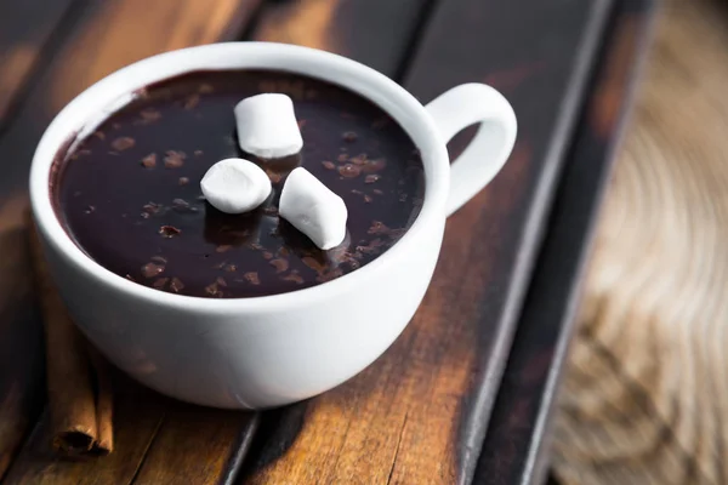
Q: What distance separates the white ceramic cup at pixel (x=293, y=319) from the camera in inches? Number only.
A: 13.2
Q: What is the longest measurement of the marshmallow at pixel (x=313, y=209) in inches? Number only.
A: 0.8
Q: Across, is the cinnamon stick at pixel (x=72, y=375) bigger than 1.1 inches? Yes or no?
A: no
Q: I'm about to grab the white ceramic cup at pixel (x=293, y=319). How wide is it in inches? Number only.
A: 4.2
Q: wondering how long the cup rim at pixel (x=248, y=60) is
I need it in inches. Number only.
A: 4.0
Q: Could you estimate how far the hot chocolate at pixel (x=204, y=241) is from the camera in inches? Number only.
A: 13.8
Q: I want the one farther from the camera, the cup rim at pixel (x=248, y=60) or the marshmallow at pixel (x=313, y=209).
A: cup rim
